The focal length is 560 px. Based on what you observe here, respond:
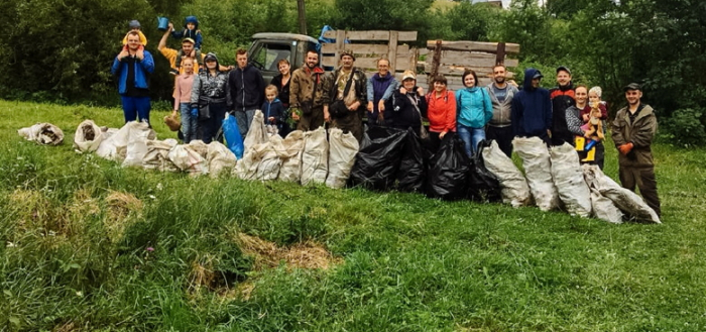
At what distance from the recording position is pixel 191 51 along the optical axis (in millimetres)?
7512

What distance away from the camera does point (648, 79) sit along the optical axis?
38.1 feet

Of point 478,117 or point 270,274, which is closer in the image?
point 270,274

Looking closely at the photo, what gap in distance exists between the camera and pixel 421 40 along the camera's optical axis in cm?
2362

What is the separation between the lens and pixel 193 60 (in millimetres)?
7449

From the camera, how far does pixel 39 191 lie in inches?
149

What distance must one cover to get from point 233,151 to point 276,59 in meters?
4.10

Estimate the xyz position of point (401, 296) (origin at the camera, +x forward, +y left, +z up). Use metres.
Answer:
(3.20, -0.28, -0.75)

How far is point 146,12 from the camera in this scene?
1516 cm

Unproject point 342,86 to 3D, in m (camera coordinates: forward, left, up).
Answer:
(6.51, 0.12, 0.93)

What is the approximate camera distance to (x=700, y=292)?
141 inches

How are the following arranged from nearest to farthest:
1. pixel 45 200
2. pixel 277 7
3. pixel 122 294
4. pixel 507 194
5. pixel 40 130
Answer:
pixel 122 294
pixel 45 200
pixel 507 194
pixel 40 130
pixel 277 7

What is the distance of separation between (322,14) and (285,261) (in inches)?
811

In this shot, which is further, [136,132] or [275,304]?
[136,132]

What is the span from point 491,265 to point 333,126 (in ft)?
10.7

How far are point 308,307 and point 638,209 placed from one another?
12.0 feet

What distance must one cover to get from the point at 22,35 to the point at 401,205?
13.9 m

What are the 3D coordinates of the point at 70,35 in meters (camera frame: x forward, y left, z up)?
(14.71, 7.50, 3.45)

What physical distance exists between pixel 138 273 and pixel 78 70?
13.7 meters

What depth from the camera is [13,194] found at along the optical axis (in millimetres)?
3646

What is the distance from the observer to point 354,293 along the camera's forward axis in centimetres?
322

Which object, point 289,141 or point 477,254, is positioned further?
point 289,141

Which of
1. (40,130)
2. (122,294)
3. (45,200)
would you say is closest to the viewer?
(122,294)
